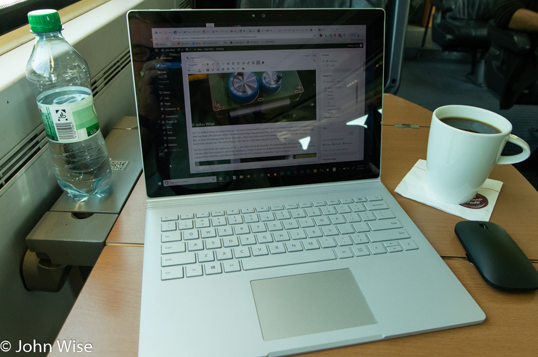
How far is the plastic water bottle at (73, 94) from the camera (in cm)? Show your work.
Opposite edges: (40, 9), (94, 195)
Physical size ≈ 35.2 cm
Size in pixels = √((94 - 40)² + (195 - 9)²) = 194 px
Focal length ≈ 360 px
Depth = focal length · physical size / size in pixels = 360 · 35.2 / 194 = 65.3 cm
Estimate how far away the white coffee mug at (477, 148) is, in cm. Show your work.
Opposite edges: (426, 154), (530, 154)
Physical size ≈ 16.9 cm
Size in pixels = 530 - 426 = 104 px
Depth = focal length · physical size / size in pixels = 360 · 16.9 / 104 = 58.5 cm
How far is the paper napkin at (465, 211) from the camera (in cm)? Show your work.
Opposite edges: (402, 178), (495, 204)
Physical size ≈ 17.0 cm
Size in pixels = √((495 - 402)² + (204 - 178)²) = 97 px
Depth = focal length · physical size / size in pixels = 360 · 17.0 / 97 = 63.1 cm
